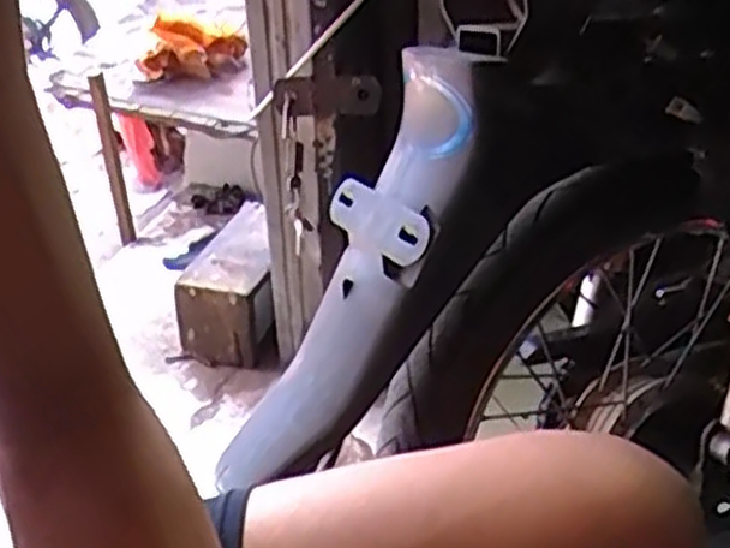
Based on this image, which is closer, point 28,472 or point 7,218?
point 7,218

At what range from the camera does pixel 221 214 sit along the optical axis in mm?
2190

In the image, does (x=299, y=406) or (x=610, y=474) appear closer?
(x=610, y=474)

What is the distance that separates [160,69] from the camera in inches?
86.91

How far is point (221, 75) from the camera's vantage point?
7.375ft

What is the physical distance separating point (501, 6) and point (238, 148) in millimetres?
1583

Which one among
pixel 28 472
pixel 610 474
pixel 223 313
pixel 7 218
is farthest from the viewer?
pixel 223 313

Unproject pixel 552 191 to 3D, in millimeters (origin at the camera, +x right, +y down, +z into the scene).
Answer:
(156, -68, 752)

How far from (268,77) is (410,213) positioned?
2.358 ft

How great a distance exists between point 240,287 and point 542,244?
2.911 ft

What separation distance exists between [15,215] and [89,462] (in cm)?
10.2

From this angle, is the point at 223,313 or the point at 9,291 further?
the point at 223,313

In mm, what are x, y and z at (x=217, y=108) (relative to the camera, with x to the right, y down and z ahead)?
(-331, -372, 2033)

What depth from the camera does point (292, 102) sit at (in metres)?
1.17

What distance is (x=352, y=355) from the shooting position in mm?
680

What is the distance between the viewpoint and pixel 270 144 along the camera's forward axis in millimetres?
1349

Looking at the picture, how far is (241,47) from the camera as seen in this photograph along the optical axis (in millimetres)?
2286

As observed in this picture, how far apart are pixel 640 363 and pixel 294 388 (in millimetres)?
362

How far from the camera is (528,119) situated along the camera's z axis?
65.9cm

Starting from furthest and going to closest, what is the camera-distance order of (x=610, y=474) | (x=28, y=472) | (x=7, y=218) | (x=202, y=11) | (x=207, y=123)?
(x=202, y=11) > (x=207, y=123) > (x=610, y=474) > (x=28, y=472) > (x=7, y=218)

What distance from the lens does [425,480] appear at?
445 mm

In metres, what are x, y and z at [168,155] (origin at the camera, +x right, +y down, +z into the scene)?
(-0.568, -0.342, 2.611)
